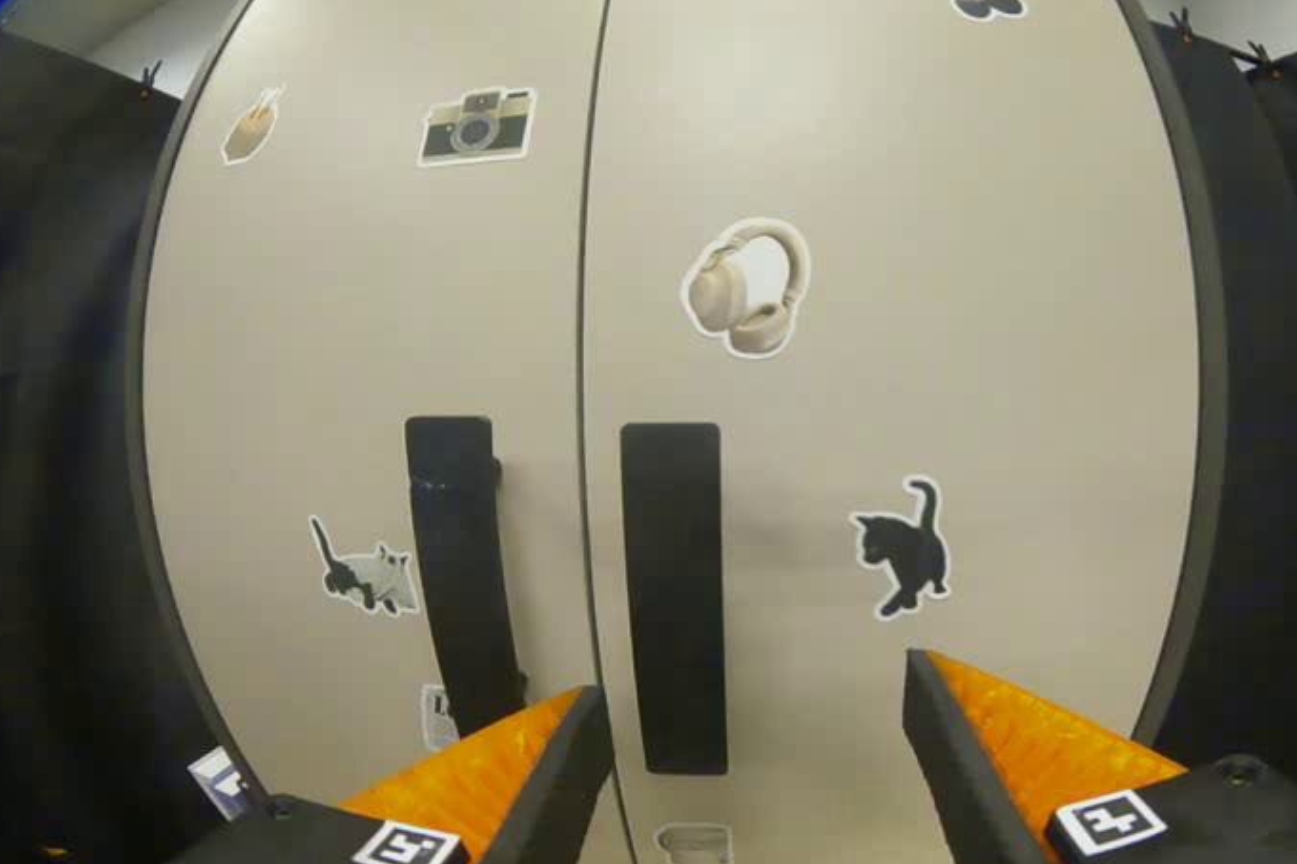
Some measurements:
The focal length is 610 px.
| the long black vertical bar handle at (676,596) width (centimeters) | 3 |
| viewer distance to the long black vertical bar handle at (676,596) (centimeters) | 19 |
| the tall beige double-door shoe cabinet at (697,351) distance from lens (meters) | 0.22 |
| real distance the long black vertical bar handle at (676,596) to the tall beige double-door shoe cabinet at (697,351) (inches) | 4 |
